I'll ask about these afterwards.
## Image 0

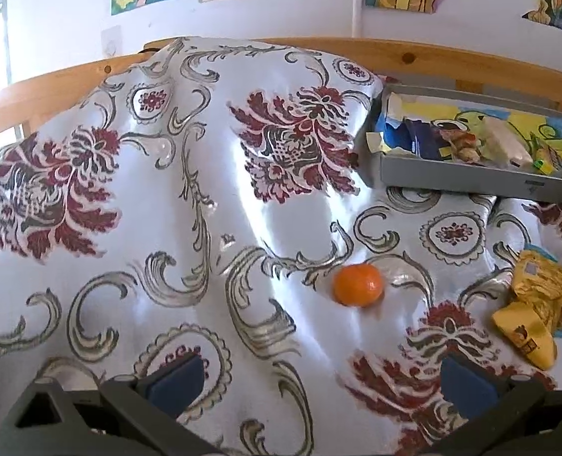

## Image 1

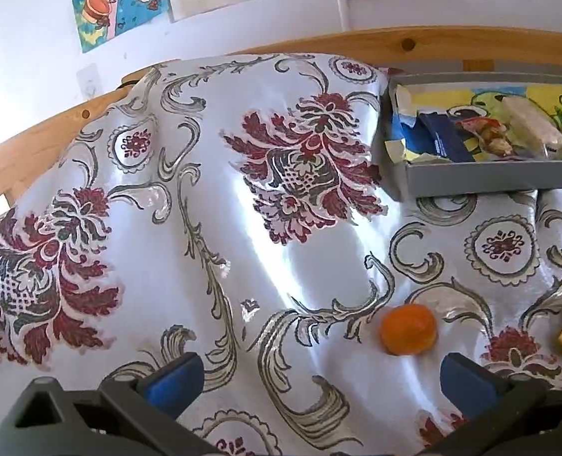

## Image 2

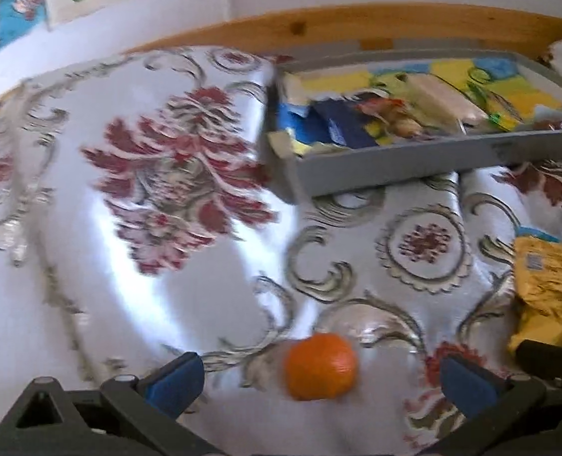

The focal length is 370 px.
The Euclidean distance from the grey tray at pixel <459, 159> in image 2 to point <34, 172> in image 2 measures 33.0 centimetres.
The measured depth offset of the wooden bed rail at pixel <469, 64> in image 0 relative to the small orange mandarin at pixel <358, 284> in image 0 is 23.0 centimetres.
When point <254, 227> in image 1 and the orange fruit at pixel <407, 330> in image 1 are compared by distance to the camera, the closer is the orange fruit at pixel <407, 330> in image 1.
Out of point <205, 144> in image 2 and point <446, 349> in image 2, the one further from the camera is point <205, 144> in image 2.
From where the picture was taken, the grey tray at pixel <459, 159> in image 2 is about 27.0 centimetres away.
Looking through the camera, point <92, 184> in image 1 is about 32.1 centimetres away.
